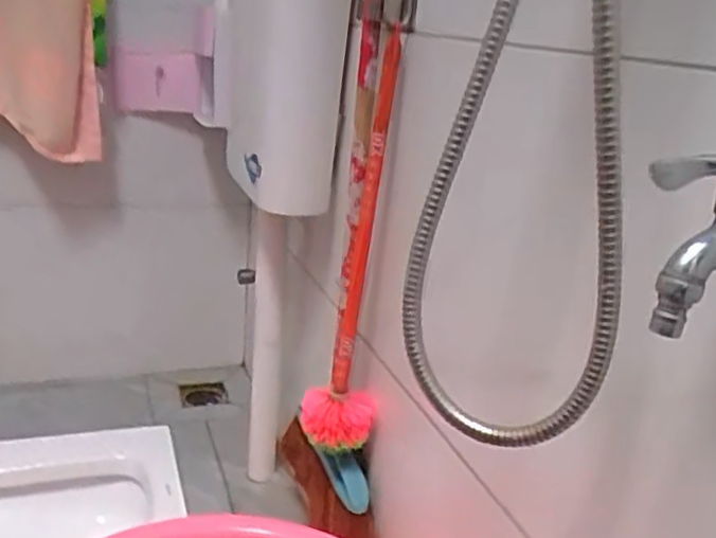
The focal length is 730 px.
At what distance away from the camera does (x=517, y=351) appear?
0.617 metres

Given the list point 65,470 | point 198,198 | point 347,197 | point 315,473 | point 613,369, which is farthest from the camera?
point 198,198

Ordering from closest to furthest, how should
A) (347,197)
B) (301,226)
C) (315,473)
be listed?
(347,197) < (315,473) < (301,226)

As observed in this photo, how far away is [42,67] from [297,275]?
57.1cm

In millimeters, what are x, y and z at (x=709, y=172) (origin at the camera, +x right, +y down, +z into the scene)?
(169, -47, 351)

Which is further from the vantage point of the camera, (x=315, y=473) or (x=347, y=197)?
(x=315, y=473)

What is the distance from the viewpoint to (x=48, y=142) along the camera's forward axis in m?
1.296

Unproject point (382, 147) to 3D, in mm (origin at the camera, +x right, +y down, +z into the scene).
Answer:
(29, -143, 859)

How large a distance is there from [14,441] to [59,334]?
37.6 cm

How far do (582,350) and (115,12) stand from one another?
50.49 inches

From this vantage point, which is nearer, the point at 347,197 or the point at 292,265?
the point at 347,197

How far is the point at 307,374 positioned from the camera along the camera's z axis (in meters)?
1.285

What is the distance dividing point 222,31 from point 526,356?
2.983 feet

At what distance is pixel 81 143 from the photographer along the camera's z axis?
132.7 centimetres

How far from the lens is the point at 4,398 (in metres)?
1.491

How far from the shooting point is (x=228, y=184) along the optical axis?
59.84 inches

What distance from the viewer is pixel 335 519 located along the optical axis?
0.978m

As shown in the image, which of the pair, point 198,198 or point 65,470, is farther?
point 198,198

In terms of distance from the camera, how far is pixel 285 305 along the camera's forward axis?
1296mm

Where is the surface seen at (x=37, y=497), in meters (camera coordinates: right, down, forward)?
(-0.569, 0.405, 1.297)

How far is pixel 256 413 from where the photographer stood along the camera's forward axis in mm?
1333

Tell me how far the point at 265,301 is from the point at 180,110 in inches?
17.27

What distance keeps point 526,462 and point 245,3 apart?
0.881 meters
